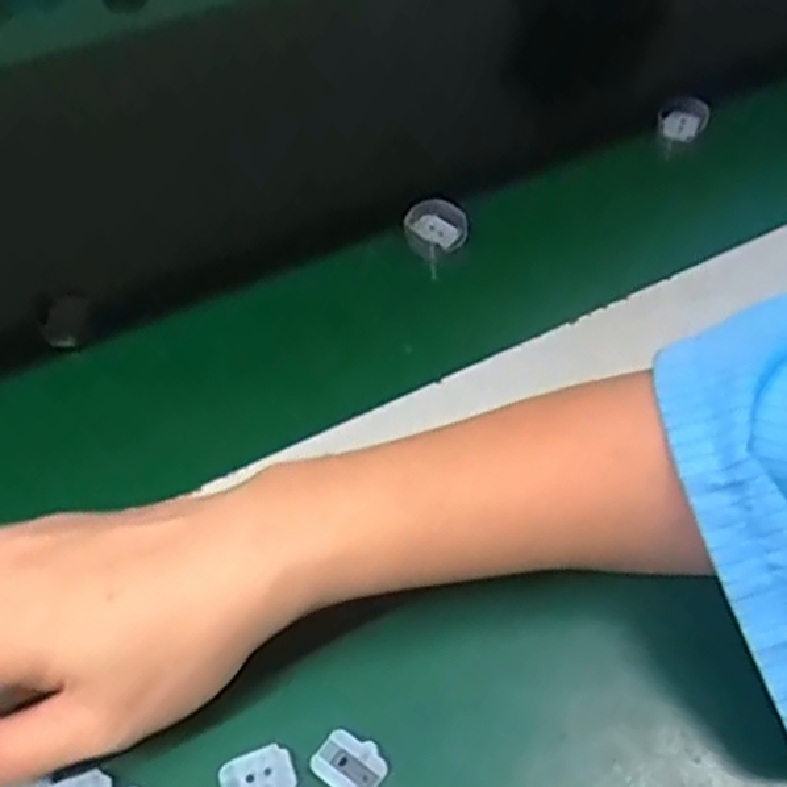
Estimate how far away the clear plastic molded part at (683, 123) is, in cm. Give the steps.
Edge pixels: (657, 119), (709, 119)
True size: about 2.7 cm
Apparent size = 709 - 657 = 52 px
Focal length: about 890 px
Depth = focal length * true size / apparent size = 890 * 2.7 / 52 = 46.2 cm
